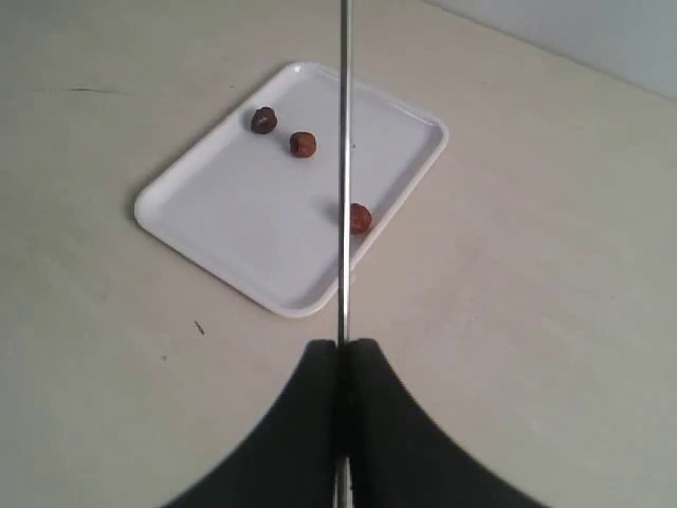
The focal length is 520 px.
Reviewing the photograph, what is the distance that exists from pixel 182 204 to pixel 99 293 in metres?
0.102

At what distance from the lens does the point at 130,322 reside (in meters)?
0.407

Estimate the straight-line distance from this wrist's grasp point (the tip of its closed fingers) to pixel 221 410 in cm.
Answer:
27.9

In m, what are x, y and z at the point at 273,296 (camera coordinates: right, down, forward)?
(-0.051, 0.051, 0.419)

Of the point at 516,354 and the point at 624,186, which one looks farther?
the point at 624,186

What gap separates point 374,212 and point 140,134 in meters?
0.247

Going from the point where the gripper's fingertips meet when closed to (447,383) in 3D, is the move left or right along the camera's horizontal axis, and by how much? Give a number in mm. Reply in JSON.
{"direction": "right", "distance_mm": 80}

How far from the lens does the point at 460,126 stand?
53.5cm

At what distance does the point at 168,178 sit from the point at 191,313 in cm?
13.7

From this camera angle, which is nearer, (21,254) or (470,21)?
(21,254)

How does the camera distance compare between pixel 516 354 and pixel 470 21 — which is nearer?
pixel 516 354

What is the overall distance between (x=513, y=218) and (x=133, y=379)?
1.118 ft

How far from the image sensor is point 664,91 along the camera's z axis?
1.830 ft

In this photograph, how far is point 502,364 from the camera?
0.394m

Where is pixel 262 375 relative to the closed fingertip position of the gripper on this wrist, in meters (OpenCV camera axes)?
(-0.056, 0.071, 0.265)

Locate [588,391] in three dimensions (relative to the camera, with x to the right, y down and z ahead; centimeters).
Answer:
(18.3, 11.5, 38.4)

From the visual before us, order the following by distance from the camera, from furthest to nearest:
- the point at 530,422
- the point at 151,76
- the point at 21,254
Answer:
1. the point at 151,76
2. the point at 21,254
3. the point at 530,422

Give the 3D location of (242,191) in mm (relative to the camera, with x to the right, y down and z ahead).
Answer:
(-87, -39, 479)

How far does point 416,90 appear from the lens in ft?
1.853

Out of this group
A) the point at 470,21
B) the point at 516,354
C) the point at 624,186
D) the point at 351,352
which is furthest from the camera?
the point at 470,21

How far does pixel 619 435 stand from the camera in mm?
367

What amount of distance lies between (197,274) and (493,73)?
390mm

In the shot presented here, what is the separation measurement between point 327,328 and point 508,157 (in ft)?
0.832

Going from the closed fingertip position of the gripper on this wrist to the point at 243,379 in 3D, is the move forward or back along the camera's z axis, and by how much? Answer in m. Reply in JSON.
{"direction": "forward", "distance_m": 0.263}

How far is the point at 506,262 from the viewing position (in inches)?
17.47

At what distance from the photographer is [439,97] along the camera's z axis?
559 mm

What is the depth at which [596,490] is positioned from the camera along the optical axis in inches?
13.66
